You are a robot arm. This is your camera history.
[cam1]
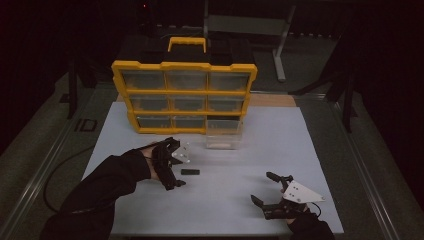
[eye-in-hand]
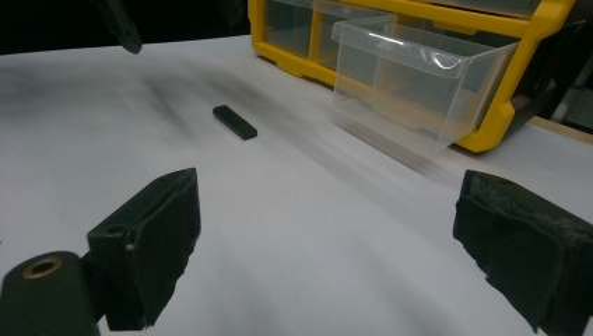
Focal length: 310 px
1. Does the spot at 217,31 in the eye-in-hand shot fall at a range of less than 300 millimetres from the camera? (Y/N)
N
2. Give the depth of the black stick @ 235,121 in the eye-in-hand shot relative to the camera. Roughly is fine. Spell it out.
Three hundred five millimetres
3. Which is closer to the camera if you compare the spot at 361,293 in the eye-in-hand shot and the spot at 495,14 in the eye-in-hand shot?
The spot at 361,293 in the eye-in-hand shot
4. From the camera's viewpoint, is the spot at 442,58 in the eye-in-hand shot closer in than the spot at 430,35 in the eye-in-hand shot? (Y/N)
Y
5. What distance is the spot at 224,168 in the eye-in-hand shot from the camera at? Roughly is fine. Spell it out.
Two hundred fifty millimetres
